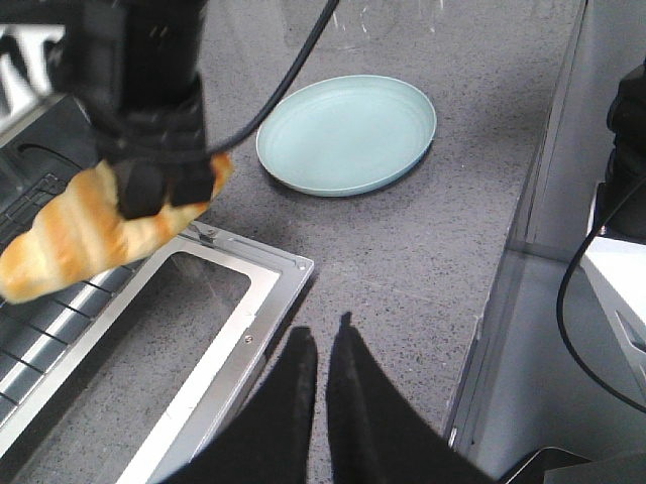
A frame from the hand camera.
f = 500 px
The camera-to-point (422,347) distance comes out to 387 millimetres.
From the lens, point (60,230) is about 296 millimetres away.
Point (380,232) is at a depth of 472 millimetres.
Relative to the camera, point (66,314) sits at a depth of 409 millimetres.
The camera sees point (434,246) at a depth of 451 millimetres.
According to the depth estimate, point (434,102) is 593 millimetres from the camera.
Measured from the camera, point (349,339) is 109 millimetres away.
